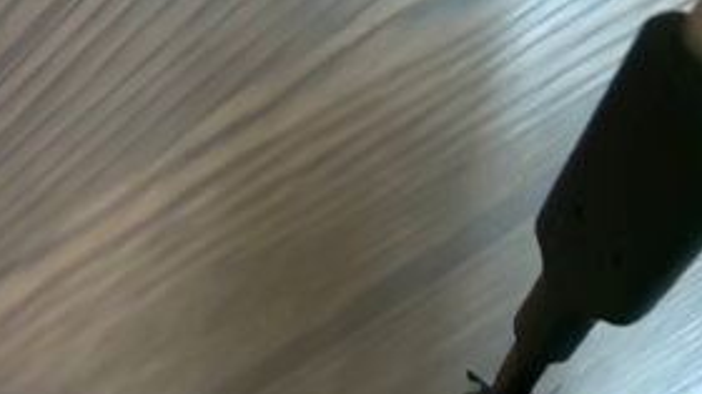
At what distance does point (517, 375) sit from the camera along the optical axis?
0.09 metres

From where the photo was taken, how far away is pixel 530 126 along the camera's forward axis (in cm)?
25.1

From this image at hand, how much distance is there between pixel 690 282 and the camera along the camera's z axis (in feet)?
0.84

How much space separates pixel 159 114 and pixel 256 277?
0.06 meters

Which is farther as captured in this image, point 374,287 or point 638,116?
point 374,287

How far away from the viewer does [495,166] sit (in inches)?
10.06

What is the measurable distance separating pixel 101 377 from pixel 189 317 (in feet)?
0.12

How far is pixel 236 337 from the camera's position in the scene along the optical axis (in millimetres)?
279

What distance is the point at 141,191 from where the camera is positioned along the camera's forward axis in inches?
10.71

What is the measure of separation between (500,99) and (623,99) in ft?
0.59

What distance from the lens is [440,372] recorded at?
10.76 inches

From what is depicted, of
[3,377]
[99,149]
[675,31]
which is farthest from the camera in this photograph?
[3,377]

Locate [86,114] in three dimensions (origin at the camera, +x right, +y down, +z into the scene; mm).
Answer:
(-79, -26, 269)

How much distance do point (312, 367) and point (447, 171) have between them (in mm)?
79

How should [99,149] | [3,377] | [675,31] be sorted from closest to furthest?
[675,31] → [99,149] → [3,377]

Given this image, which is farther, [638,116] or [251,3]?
[251,3]

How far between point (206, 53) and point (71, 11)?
0.136ft

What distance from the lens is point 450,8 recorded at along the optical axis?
0.809ft

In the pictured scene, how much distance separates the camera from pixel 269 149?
0.26 metres

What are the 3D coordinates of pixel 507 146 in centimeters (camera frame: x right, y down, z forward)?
(5.0, -1.6, 25.4)

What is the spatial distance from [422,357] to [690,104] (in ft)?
0.71

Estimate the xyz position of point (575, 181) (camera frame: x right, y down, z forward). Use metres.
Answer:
(0.022, -0.001, 0.078)

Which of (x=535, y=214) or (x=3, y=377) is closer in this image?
(x=535, y=214)
